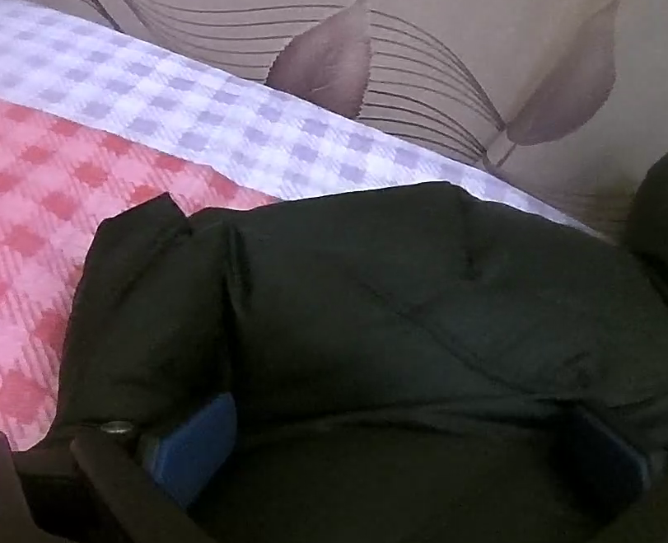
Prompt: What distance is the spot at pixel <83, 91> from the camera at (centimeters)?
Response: about 28.5 centimeters

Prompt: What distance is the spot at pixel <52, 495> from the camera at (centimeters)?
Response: about 8.2 centimeters

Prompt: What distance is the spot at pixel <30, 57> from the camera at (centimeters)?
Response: about 29.9 centimeters

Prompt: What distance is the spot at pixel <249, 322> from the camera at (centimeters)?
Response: about 14.9 centimeters

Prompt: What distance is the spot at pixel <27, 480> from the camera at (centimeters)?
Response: about 8.1 centimeters

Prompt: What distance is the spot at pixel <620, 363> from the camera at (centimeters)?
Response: about 17.5 centimeters

